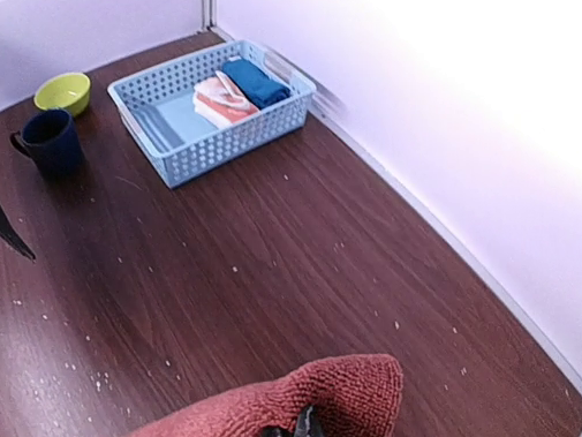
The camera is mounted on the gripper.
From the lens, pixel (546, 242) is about 17.7 inches away.
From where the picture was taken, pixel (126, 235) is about 20.4 inches away.
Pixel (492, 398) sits 16.9 inches from the camera.
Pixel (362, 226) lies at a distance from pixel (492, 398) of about 12.2 inches.
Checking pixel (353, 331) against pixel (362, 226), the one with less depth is pixel (353, 331).
